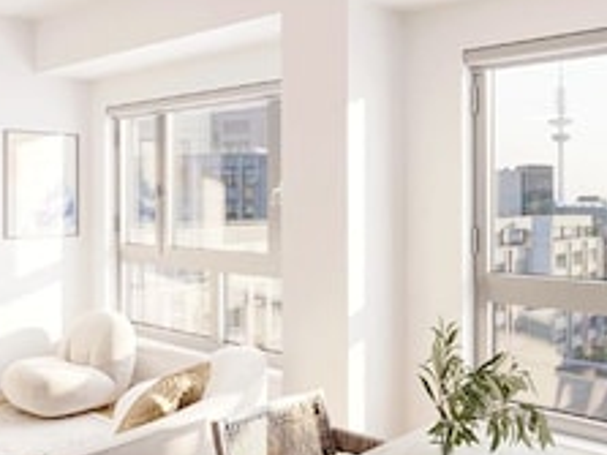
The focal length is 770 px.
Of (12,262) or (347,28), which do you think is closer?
(347,28)

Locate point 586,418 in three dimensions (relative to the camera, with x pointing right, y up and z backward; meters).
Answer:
(1.17, -0.79, -3.32)

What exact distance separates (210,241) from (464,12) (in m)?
2.32

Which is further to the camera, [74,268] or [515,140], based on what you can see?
[74,268]

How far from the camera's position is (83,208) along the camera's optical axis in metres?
5.72

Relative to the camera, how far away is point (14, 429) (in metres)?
4.56

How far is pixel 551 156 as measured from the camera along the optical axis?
11.0ft

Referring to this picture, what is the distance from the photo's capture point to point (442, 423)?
160 cm

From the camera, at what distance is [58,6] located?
194 inches

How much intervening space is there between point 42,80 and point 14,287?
1488mm

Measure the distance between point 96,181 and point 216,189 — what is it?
3.94 ft

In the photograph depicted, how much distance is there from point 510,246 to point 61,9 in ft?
10.9

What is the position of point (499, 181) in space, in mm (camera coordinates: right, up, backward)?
(879, 217, -3540)

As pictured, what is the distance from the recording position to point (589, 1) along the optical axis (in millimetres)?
3078

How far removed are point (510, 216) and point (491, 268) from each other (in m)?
0.25

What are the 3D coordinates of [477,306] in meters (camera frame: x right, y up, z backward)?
(0.78, -0.35, -3.57)

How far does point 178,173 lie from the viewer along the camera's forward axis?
526 cm

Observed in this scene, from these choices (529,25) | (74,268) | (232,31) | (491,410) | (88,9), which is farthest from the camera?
(74,268)

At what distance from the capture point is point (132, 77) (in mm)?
5375

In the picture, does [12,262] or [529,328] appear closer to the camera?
[529,328]

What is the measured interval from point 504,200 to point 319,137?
879 millimetres

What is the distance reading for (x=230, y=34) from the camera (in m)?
4.11

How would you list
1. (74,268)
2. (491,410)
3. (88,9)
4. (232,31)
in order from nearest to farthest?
(491,410) < (232,31) < (88,9) < (74,268)
